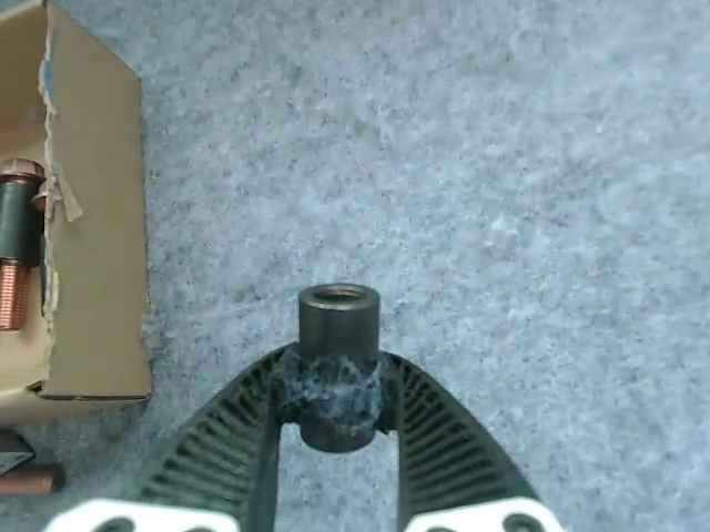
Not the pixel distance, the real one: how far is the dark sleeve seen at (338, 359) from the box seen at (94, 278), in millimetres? 112 mm.
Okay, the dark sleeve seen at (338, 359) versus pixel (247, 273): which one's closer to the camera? The dark sleeve seen at (338, 359).
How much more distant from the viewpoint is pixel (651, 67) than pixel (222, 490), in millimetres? 87 mm.
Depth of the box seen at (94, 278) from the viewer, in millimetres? 172 mm.
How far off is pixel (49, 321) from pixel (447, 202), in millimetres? 133 mm.
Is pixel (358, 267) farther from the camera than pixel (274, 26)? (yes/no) No.
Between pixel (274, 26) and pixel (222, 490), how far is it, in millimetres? 198 mm.
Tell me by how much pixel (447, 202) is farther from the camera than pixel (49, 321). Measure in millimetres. 25 mm.
